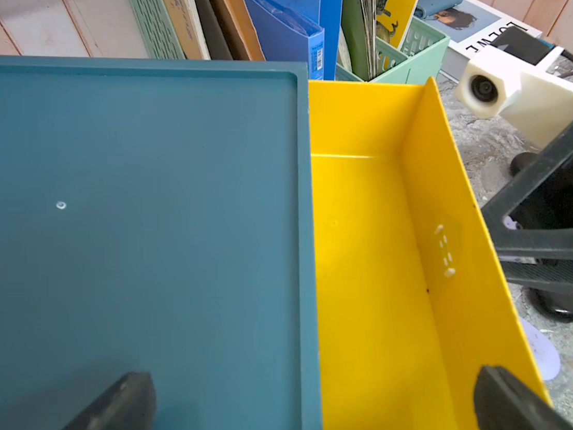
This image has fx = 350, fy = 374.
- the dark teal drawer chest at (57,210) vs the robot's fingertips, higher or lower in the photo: higher
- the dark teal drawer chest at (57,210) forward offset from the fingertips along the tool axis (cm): 5.8
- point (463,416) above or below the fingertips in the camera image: below
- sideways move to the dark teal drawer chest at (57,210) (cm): 10.3 to the left
